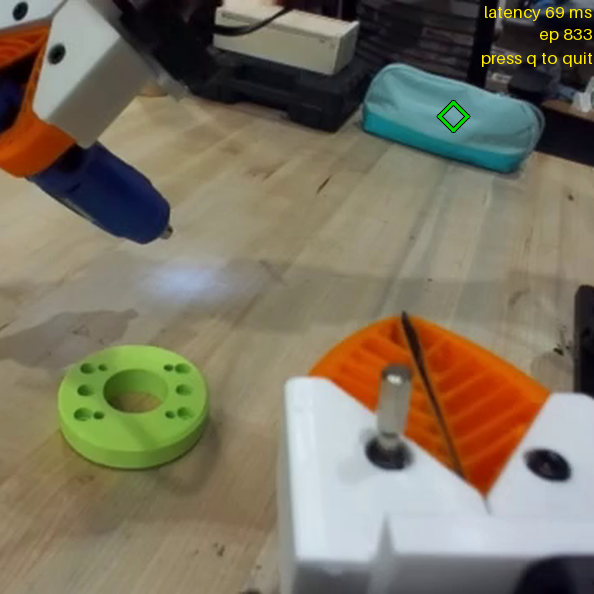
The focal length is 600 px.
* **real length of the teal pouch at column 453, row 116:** 234 mm
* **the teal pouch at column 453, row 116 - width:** 99 mm
